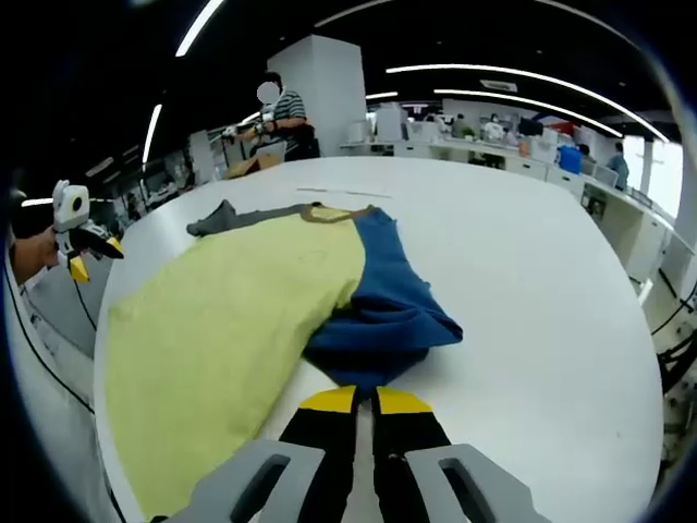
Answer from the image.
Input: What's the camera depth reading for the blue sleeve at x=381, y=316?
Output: Estimated at 5.6 inches.
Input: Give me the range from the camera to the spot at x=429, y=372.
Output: 5.1 inches from the camera.
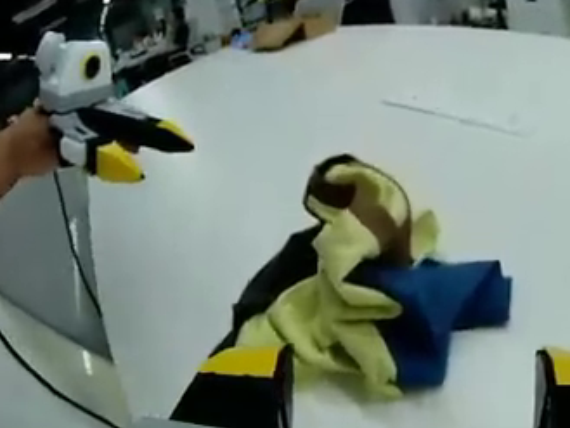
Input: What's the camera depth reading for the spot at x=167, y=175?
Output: Estimated at 26.3 inches.
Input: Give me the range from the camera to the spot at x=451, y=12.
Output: 95.6 inches from the camera.
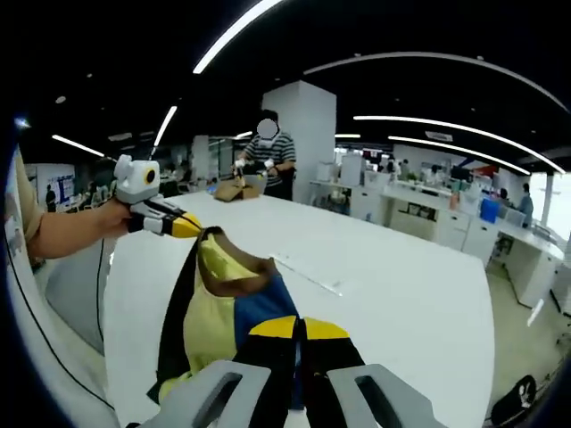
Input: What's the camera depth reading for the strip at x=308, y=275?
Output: Estimated at 20.5 inches.
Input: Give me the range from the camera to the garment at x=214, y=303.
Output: 5.5 inches from the camera.
